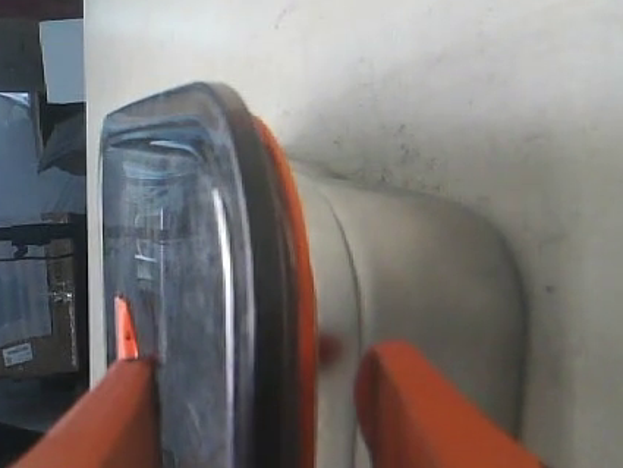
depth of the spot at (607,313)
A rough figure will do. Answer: 6 in.
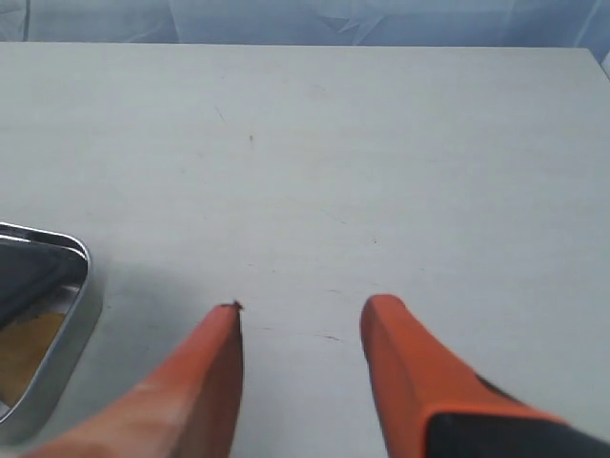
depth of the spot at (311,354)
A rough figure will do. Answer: 15 in.
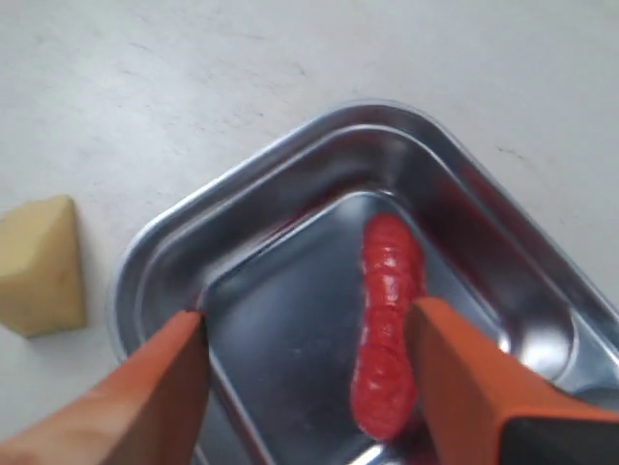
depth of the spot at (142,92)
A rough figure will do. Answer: 11 in.
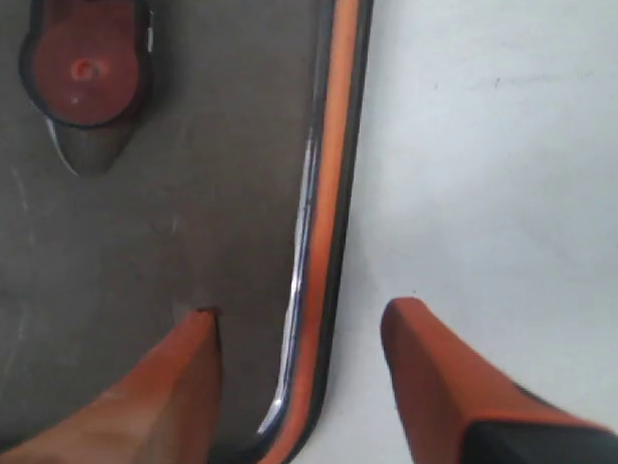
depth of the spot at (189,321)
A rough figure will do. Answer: 4 in.
